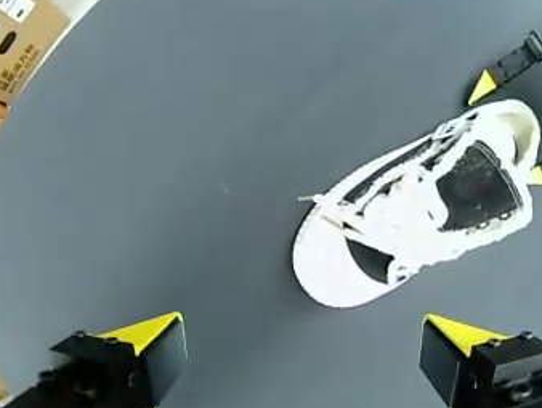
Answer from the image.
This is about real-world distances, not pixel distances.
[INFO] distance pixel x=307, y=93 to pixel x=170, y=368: 0.270 metres
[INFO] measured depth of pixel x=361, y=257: 0.239 metres
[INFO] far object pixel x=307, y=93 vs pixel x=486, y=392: Pixel x=307, y=93
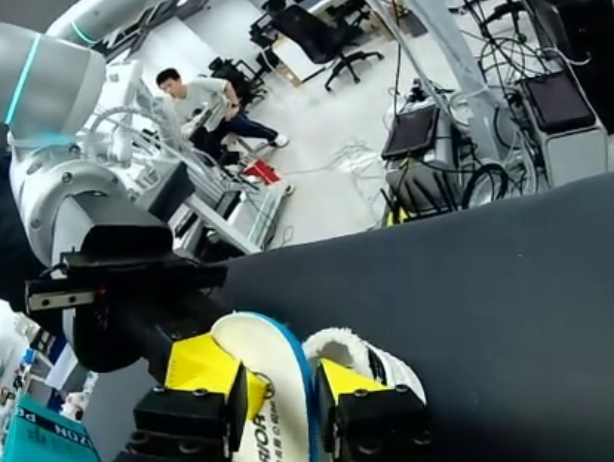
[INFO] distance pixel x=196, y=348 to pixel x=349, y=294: 0.140 metres
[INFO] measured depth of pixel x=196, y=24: 4.632 metres
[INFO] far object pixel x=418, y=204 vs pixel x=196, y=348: Pixel x=418, y=204
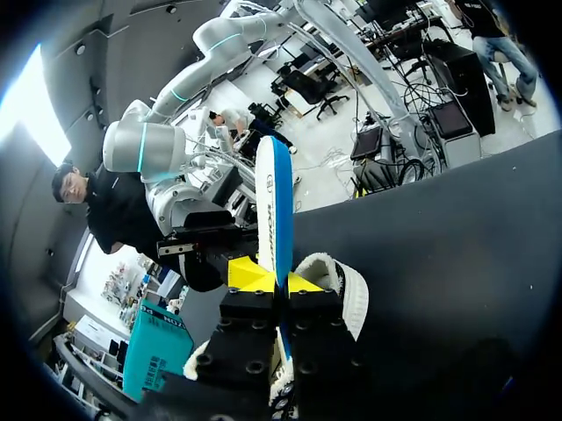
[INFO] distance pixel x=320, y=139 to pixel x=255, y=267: 2.543 metres
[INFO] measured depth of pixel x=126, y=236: 0.648 metres
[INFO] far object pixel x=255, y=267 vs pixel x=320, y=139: Pixel x=320, y=139
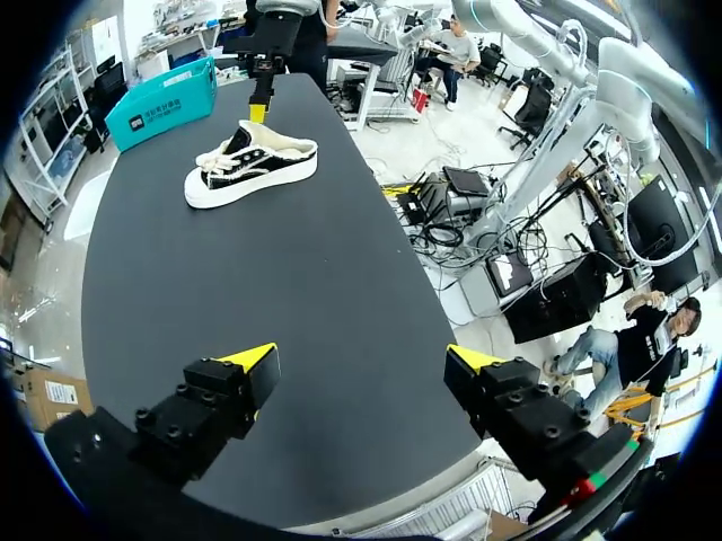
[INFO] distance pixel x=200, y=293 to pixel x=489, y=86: 5.946 metres
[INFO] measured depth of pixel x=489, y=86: 3.564 metres
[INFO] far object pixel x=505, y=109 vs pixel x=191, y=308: Pixel x=505, y=109
